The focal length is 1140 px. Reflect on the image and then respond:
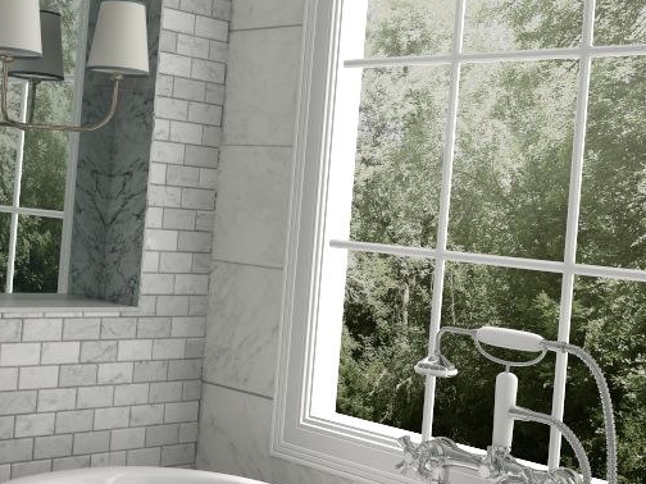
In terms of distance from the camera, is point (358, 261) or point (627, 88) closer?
point (627, 88)

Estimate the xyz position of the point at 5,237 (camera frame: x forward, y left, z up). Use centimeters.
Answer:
(325, 92, 1)

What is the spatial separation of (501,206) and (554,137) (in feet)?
2.25

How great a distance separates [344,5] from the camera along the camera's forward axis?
3.26 meters

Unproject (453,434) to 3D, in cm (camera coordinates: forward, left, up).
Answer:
(919, -103, -153)

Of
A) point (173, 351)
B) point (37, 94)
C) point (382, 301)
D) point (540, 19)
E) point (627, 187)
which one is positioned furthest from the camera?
point (382, 301)

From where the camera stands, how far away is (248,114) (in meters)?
3.50

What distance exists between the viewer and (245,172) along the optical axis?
3497 millimetres

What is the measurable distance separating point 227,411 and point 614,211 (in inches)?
212

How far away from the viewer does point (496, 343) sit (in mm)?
2655

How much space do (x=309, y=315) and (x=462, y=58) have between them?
856 mm

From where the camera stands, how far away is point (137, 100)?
135 inches

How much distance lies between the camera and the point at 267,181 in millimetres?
3430

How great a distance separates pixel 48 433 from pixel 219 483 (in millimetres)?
532

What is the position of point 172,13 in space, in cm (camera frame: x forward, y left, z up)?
(340, 46, 69)

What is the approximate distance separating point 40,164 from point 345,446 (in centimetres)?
121

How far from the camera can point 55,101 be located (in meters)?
3.34

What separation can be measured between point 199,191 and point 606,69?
553 cm

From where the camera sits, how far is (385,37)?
386 inches

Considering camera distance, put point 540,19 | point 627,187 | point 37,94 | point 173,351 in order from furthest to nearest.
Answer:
point 540,19
point 627,187
point 173,351
point 37,94

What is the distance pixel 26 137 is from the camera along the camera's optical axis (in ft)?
10.7

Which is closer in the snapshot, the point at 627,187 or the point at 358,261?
the point at 627,187

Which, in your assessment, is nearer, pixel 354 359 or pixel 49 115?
pixel 49 115
